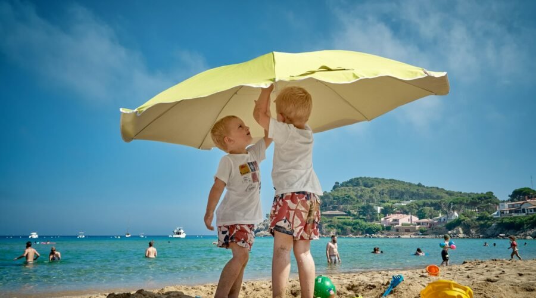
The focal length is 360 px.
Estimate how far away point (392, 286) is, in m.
4.750
